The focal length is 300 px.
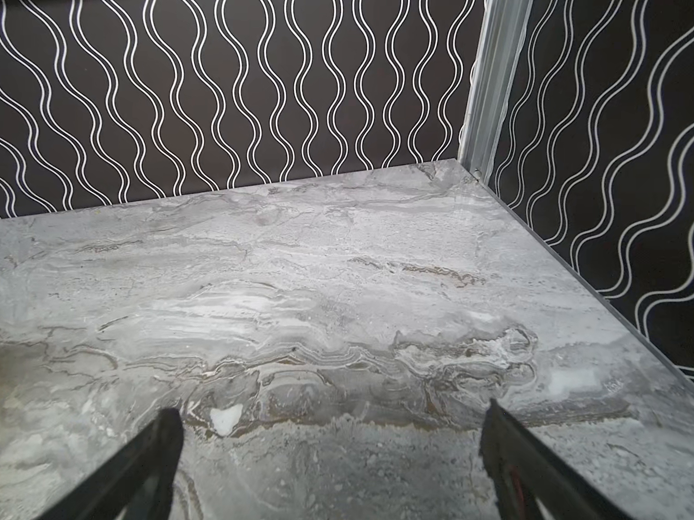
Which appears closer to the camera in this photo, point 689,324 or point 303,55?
point 689,324

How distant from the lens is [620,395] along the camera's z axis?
0.199 meters

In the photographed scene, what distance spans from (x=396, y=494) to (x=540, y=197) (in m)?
0.364

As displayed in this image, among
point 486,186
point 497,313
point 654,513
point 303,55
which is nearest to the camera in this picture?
point 654,513

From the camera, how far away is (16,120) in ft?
1.211

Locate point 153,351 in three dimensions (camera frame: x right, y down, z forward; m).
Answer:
(-0.154, 0.068, 0.234)

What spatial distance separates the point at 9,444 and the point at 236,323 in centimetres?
15.3

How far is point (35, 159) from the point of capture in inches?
15.67

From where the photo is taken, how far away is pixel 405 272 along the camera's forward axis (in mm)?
285

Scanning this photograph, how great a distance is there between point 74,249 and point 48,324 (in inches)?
4.48

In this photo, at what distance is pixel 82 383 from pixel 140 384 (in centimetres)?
4.6

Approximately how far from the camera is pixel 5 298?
281 mm

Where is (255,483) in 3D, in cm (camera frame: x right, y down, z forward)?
(-5.1, 11.7, 17.0)

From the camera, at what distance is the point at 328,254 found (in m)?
0.309

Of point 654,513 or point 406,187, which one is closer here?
point 654,513

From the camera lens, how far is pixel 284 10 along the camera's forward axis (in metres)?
0.350

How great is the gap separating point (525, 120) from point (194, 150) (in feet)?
1.483

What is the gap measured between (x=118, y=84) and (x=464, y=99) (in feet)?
1.537

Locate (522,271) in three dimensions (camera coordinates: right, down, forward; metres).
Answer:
(0.157, 0.010, 0.279)

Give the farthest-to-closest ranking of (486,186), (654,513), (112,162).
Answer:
(486,186)
(112,162)
(654,513)

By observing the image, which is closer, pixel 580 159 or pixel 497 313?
pixel 497 313

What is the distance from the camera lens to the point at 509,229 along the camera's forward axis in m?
0.324

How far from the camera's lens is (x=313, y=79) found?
397 mm
